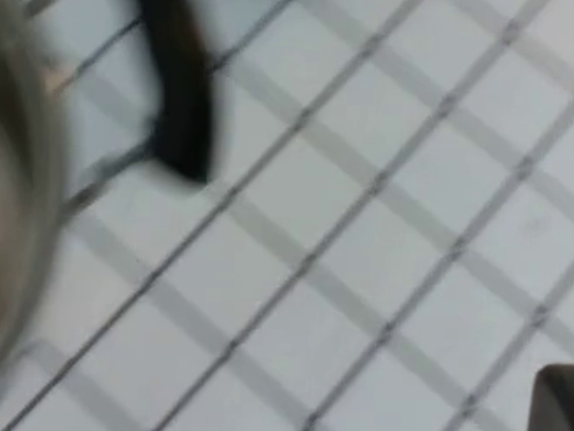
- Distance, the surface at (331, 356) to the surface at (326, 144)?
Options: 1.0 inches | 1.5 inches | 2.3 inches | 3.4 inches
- 3.4 inches
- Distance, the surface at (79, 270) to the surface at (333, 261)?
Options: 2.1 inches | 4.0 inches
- 4.0 inches
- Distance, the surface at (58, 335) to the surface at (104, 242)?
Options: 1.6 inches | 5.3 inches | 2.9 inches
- 1.6 inches
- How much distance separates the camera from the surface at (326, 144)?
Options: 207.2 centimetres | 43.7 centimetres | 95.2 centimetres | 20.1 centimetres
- 43.7 centimetres
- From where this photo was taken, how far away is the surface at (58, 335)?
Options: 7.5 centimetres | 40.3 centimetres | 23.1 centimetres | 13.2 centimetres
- 40.3 centimetres
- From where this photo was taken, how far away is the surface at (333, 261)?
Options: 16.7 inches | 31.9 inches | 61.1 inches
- 16.7 inches
